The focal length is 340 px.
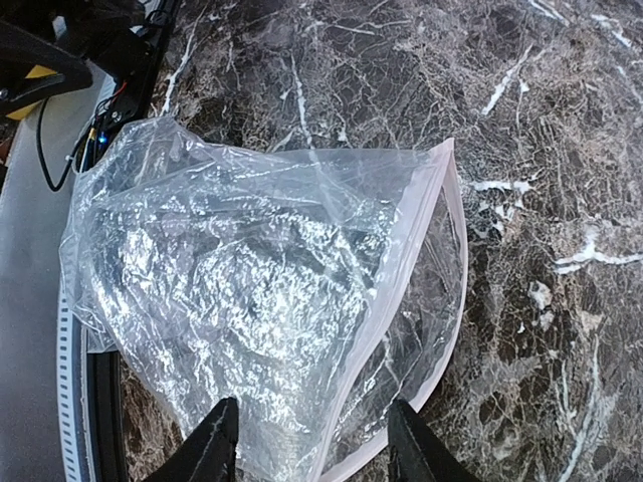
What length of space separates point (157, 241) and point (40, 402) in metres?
0.335

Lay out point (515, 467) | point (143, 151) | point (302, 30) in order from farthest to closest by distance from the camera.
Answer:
point (302, 30)
point (143, 151)
point (515, 467)

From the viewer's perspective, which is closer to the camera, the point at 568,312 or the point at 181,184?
the point at 568,312

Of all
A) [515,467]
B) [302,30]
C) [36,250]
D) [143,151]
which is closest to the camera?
[515,467]

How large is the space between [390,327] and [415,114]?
144 millimetres

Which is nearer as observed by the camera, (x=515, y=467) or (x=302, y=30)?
(x=515, y=467)

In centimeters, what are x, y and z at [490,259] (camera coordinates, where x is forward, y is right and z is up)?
(18.2, 10.4, -1.0)

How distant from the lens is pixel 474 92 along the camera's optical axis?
0.209 metres

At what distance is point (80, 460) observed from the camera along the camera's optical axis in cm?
25.9

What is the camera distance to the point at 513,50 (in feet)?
0.670

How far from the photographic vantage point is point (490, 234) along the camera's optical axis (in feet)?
0.607

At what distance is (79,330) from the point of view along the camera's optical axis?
11.69 inches

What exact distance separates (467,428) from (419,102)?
21.3cm

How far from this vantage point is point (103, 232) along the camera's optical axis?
21.6 centimetres

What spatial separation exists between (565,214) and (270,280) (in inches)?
6.97

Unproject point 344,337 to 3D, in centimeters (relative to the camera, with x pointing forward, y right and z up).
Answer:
(15.4, 1.5, -4.4)

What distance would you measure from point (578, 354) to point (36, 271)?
570 millimetres

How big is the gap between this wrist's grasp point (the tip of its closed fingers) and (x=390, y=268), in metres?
0.074

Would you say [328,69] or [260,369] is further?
[328,69]

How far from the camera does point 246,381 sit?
0.571 ft

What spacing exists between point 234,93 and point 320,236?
201 mm

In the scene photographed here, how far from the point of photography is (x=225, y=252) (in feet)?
0.596

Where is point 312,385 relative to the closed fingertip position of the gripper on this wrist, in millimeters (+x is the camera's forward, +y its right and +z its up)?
(65, 0, -18)

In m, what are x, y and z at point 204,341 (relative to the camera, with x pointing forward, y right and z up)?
(0.183, -0.061, -0.057)

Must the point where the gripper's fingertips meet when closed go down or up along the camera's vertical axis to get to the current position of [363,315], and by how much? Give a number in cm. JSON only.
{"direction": "up", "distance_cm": 1.9}

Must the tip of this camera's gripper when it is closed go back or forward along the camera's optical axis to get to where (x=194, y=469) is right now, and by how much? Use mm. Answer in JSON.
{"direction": "back", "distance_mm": 36}

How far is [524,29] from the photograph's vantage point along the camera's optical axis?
0.669 ft
